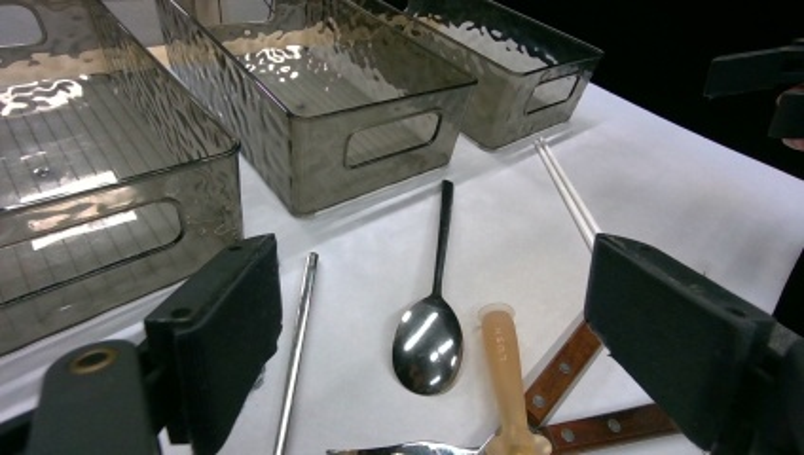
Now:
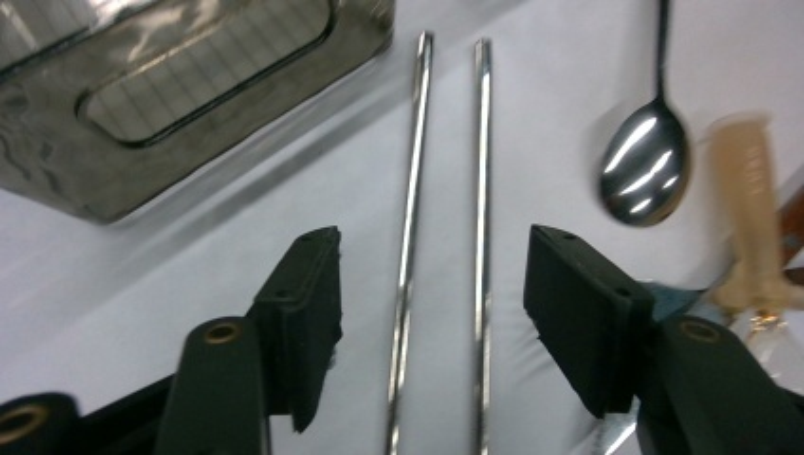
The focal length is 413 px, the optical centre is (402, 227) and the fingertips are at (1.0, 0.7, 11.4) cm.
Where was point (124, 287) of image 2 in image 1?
out of view
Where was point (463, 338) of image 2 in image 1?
out of view
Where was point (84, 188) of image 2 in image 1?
out of view
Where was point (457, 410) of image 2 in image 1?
out of view
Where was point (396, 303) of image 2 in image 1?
out of view
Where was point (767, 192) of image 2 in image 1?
[513, 362]
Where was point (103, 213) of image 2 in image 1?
out of view
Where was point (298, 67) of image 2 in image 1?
[157, 262]
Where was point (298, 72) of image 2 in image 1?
[157, 267]
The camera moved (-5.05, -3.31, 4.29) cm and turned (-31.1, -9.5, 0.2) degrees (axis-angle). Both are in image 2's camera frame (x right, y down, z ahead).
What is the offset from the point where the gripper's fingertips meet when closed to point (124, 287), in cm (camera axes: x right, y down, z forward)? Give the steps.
Match in image 1: out of view, so can't triangulate
Estimated depth ≈ 15.4 cm
Right of the camera = (x − centre x) × depth / focal length = (124 − 402) × 15.4 / 413 = -10.4 cm
Down from the camera = (y − centre y) × depth / focal length = (287 − 227) × 15.4 / 413 = 2.2 cm
From the fingertips = (right, down, depth) − fingertips = (-10.4, 2.2, 15.4) − (1.0, 0.7, 11.4) = (-11.4, 1.5, 4.0) cm
Between the fingers? no
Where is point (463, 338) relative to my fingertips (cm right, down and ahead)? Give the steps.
Match in image 1: out of view, so can't triangulate
Estimated depth ≈ 15.6 cm
Right of the camera = (x − centre x) × depth / focal length = (463 − 402) × 15.6 / 413 = 2.3 cm
Down from the camera = (y − centre y) × depth / focal length = (338 − 227) × 15.6 / 413 = 4.2 cm
From the fingertips = (right, down, depth) − fingertips = (2.3, 4.2, 15.6) − (1.0, 0.7, 11.4) = (1.3, 3.5, 4.2) cm
Between the fingers? no
